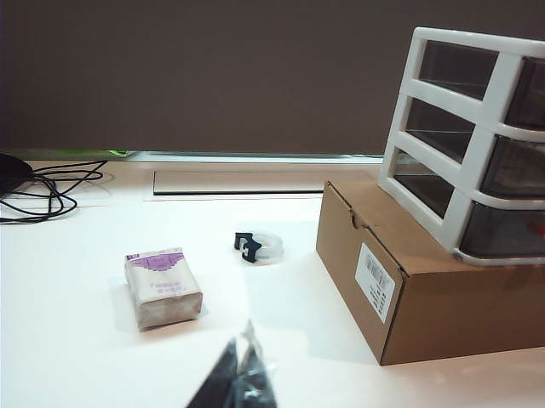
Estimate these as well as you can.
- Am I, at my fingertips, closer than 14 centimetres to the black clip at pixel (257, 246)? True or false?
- False.
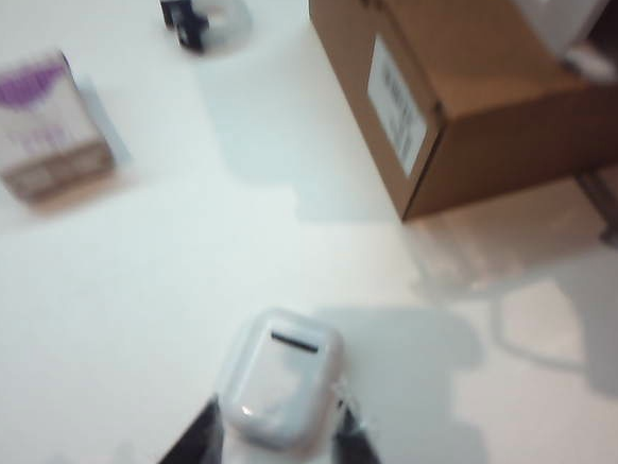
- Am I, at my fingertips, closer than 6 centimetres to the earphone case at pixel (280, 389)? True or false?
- False.
